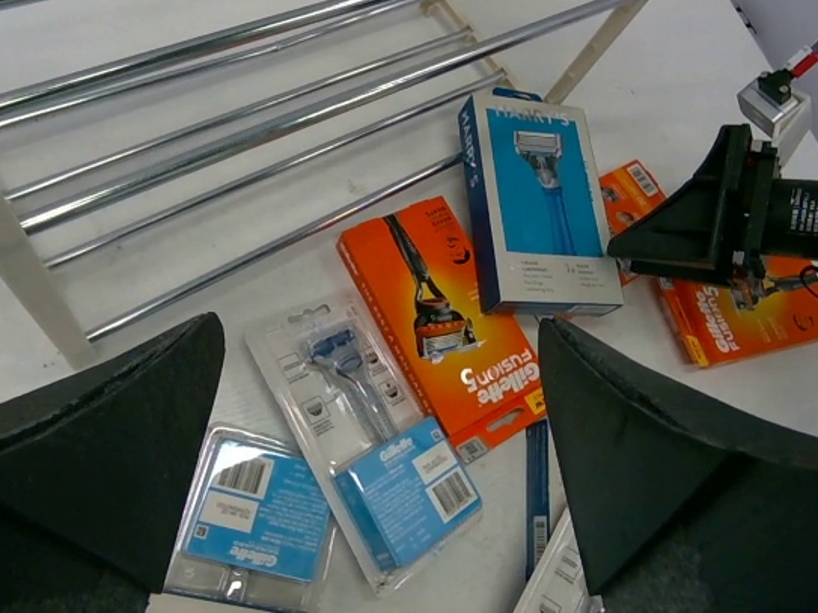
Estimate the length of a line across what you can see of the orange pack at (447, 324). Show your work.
Real span ~ 19.4 cm
Edges: (386, 217), (510, 435)
Span in the image = sqrt((510 - 386)**2 + (435 - 217)**2) = 251 px
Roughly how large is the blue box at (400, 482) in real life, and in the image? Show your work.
Real span ~ 7.2 cm
Edges: (379, 446), (437, 544)
Span in the image = sqrt((437 - 379)**2 + (544 - 446)**2) = 114 px
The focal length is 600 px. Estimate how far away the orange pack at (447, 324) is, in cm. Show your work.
Distance = focal length * real span / span in the image = 600 * 19.4 / 251 = 46.4 cm
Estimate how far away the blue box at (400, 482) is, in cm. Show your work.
Distance = focal length * real span / span in the image = 600 * 7.2 / 114 = 37.9 cm
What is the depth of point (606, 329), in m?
0.528
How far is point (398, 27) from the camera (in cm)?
60.3
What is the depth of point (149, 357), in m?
0.109
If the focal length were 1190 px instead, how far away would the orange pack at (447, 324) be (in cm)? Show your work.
Distance = focal length * real span / span in the image = 1190 * 19.4 / 251 = 92.0 cm
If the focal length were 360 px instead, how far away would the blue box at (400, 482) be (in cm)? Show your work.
Distance = focal length * real span / span in the image = 360 * 7.2 / 114 = 22.7 cm
